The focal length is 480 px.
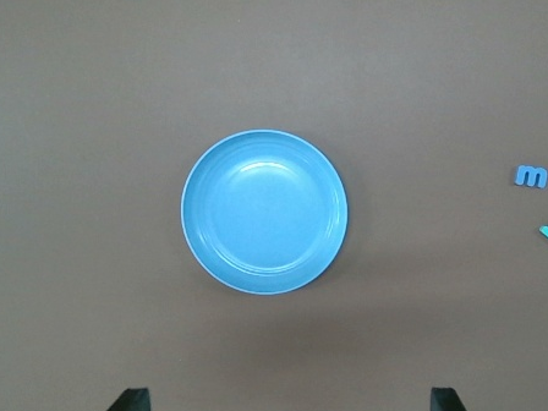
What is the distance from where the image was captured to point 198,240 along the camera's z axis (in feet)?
1.922

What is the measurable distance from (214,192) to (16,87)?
0.899 ft

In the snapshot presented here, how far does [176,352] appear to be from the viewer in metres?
0.626

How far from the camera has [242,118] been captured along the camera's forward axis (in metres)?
0.586

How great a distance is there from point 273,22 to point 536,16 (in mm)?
311

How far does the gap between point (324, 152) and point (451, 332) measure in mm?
281

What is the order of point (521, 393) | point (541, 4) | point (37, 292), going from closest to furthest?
point (541, 4) → point (521, 393) → point (37, 292)

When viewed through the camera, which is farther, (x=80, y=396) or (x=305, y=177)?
(x=80, y=396)

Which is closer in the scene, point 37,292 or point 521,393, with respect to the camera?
point 521,393

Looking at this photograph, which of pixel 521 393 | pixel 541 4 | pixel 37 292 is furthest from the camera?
pixel 37 292

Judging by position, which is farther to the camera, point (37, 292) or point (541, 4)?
point (37, 292)

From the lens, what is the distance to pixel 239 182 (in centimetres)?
58.7

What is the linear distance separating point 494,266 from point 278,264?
27.2 centimetres

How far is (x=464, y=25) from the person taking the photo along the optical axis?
545mm

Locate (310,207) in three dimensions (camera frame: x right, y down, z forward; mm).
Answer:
(45, 3, 580)

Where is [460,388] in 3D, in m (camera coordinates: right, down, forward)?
(0.243, 0.239, 0.589)

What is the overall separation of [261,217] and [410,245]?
189mm

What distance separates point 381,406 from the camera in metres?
0.603

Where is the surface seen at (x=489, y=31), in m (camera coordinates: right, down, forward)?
(0.255, -0.207, 0.542)

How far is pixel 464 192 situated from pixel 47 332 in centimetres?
56.4

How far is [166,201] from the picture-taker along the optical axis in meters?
0.607

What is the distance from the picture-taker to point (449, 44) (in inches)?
21.60

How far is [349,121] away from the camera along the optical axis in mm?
572
